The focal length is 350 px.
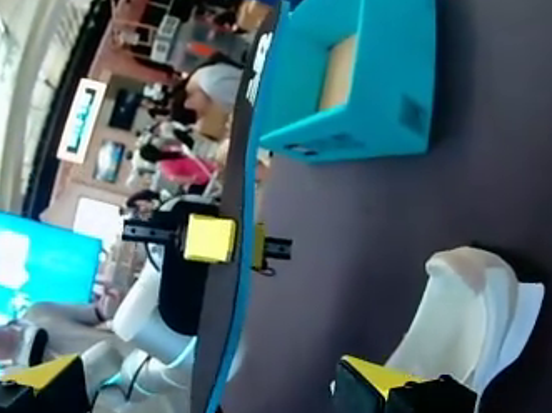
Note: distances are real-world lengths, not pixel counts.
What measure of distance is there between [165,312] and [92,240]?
1.331 meters

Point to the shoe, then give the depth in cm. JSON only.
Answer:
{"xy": [472, 308], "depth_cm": 23.5}

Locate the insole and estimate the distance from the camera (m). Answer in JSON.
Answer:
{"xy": [449, 332], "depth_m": 0.258}

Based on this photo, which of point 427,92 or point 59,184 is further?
point 59,184

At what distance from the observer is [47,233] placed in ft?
4.297

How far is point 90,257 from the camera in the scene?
1372 mm

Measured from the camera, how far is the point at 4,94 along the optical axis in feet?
15.003

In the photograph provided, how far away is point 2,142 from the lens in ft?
15.728

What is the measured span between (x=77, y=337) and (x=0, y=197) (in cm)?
596.5

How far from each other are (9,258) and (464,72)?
1.664 meters

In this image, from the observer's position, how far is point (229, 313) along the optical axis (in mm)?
159

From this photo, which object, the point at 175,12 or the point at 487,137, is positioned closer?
the point at 487,137

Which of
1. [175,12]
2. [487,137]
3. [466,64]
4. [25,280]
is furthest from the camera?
[175,12]

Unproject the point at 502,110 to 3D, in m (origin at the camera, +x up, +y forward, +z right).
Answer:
(0.113, 0.334, 0.266)

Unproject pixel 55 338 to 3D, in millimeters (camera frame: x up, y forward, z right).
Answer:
(-414, 884, -678)

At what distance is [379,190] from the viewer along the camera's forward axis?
1.719ft

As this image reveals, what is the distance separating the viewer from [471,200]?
359 millimetres

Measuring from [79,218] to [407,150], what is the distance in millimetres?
6415

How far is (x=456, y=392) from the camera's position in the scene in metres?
0.071
